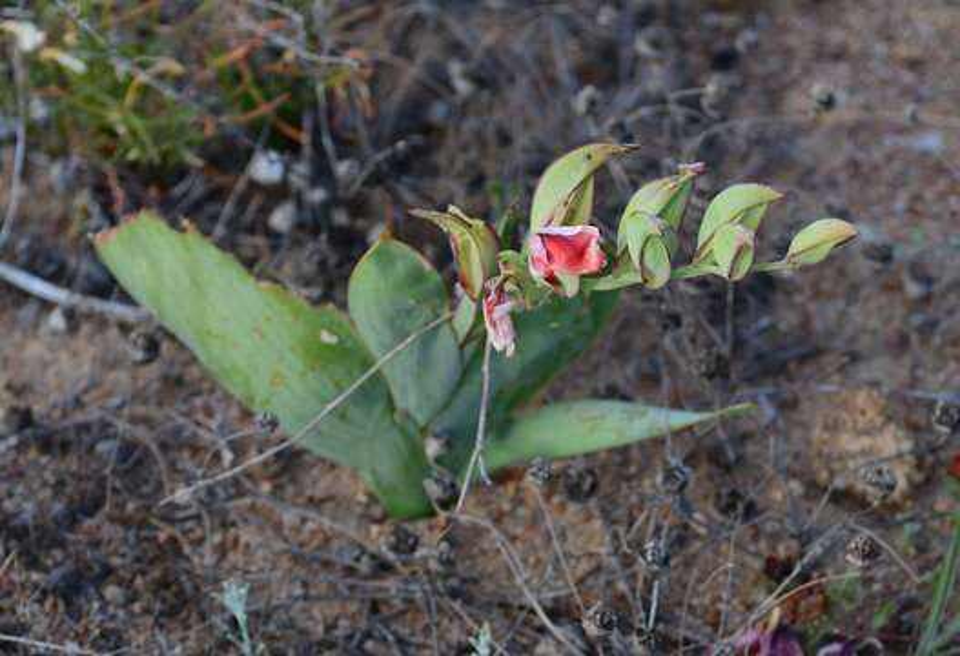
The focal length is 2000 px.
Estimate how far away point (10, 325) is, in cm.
73.0
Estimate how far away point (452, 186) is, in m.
0.758
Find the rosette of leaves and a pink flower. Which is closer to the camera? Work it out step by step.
Rosette of leaves: at (374, 327), depth: about 58.4 cm
Pink flower: at (565, 252), depth: about 51.6 cm
Compare the depths: 51.6 < 58.4
Closer to the camera: pink flower
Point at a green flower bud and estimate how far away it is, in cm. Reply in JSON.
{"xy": [467, 246], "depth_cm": 53.7}
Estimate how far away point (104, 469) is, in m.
0.679
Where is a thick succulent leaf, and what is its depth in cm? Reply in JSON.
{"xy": [272, 352], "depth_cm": 59.6}
